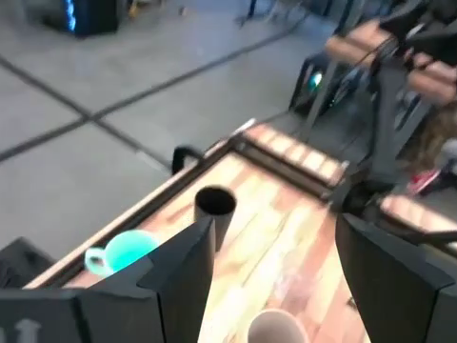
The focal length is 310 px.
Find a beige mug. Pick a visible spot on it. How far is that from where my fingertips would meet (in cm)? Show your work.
Where the fingertips would meet: pixel (274, 228), depth ≈ 11.0 cm
Beige mug: pixel (275, 328), depth ≈ 45.0 cm
Ahead = object depth - fingertip depth = 45.0 - 11.0 = 34.0 cm
Right of the fingertips ≈ 3.3 cm
Down from the fingertips ≈ 20.7 cm
Total distance = sqrt(ahead^2 + right^2 + down^2) = sqrt(34.0^2 + 3.3^2 + 20.7^2) = 39.9 cm
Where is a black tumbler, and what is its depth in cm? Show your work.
Location: (214, 199)
Edge pixels: (194, 211), (229, 222)
Size in the image = sqrt((229 - 194)^2 + (222 - 211)^2) = 37 px
Physical size ≈ 6.6 cm
Distance = focal length * physical size / size in the image = 310 * 6.6 / 37 = 55.3 cm
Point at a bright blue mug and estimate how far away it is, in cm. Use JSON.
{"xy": [133, 243], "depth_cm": 51.0}
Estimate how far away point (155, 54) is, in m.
3.01
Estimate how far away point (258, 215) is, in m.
0.72
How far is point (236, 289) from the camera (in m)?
0.58
